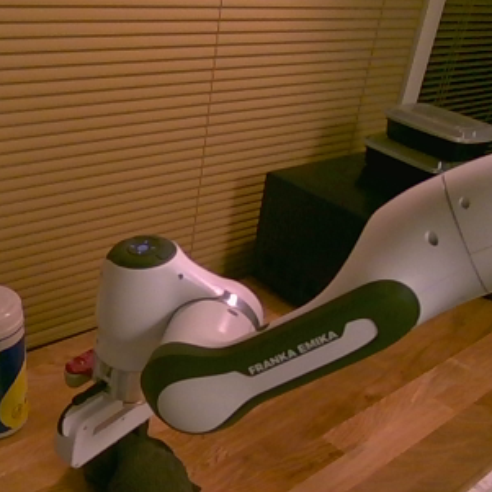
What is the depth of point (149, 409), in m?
0.808
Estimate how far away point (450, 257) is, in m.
0.524
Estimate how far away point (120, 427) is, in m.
0.776
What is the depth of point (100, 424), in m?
0.744
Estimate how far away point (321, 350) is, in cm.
55.4
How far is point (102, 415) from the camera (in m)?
0.731
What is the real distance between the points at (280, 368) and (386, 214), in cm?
15.9
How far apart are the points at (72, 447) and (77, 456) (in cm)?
1.7
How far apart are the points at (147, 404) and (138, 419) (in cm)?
2.2
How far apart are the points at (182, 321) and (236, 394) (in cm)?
10.1
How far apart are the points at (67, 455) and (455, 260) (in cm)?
44.8
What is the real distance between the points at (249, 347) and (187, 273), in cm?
12.3
